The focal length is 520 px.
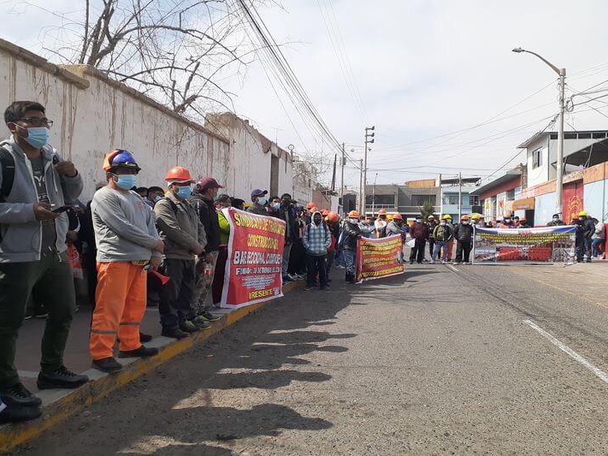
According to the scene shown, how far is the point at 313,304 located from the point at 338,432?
572 centimetres

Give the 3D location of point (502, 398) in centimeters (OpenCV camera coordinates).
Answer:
(162, 139, 429)

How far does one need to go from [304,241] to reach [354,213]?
2.02m

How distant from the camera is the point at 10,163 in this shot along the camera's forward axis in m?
3.38

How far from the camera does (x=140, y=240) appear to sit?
4493 millimetres

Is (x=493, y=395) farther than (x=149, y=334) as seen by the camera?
No

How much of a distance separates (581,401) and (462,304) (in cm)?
506

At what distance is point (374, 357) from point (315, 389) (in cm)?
128

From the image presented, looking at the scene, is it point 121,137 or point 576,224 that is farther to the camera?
point 576,224

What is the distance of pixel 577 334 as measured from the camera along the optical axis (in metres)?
6.77

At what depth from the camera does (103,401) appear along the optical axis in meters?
4.20

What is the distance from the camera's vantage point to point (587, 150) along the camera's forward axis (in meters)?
31.3

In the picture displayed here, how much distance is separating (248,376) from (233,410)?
891 millimetres

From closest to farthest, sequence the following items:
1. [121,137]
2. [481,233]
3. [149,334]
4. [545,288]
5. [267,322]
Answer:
[149,334] → [267,322] → [121,137] → [545,288] → [481,233]

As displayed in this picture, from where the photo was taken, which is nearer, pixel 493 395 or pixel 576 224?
pixel 493 395

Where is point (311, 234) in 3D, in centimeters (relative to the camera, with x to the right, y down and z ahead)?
(16, 14, 1085)

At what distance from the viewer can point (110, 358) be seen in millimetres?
4471

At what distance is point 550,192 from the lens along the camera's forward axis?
2978 cm

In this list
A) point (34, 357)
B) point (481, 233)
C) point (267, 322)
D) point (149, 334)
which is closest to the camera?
point (34, 357)

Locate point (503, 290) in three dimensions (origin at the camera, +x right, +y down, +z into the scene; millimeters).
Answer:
(4223, 1324, 11116)

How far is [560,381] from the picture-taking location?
15.6 ft

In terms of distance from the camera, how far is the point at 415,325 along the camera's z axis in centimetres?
736

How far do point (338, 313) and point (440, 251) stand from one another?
1221cm
